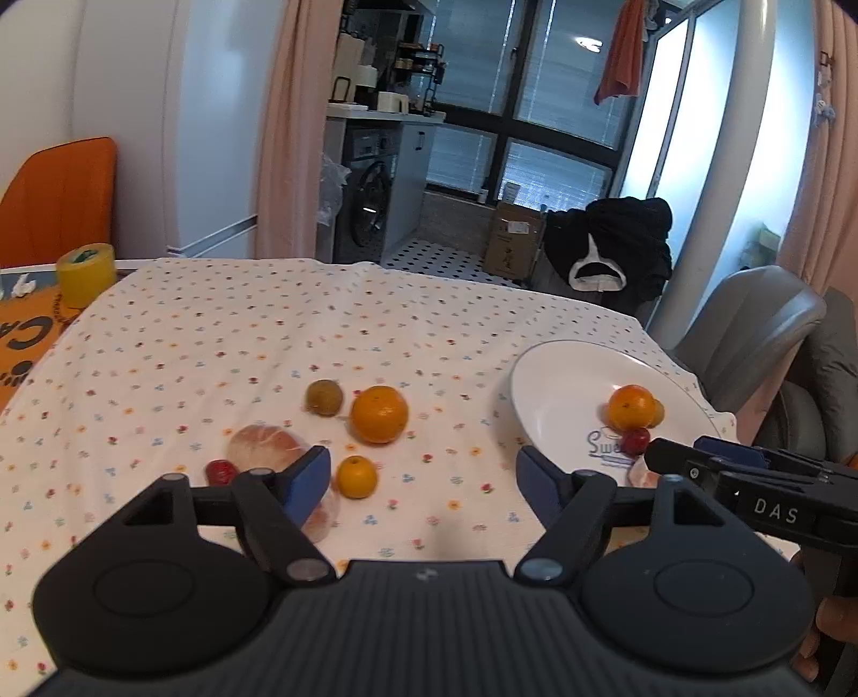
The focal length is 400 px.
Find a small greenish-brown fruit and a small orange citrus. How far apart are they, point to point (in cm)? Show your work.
Small greenish-brown fruit: at (323, 397), depth ≈ 27.6 cm
Small orange citrus: at (357, 476), depth ≈ 22.7 cm
Gap across the image ≈ 5.3 cm
Depth gap = 27.6 - 22.7 = 4.9 cm
Total distance = sqrt(gap across the image^2 + depth gap^2) = sqrt(5.3^2 + 4.9^2) = 7.2 cm
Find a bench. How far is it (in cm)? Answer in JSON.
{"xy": [226, 343], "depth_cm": 32.8}
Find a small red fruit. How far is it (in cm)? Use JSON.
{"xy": [221, 471], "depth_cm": 20.2}
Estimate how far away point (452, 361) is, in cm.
37.1
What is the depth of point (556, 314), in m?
0.506
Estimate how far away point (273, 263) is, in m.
0.480
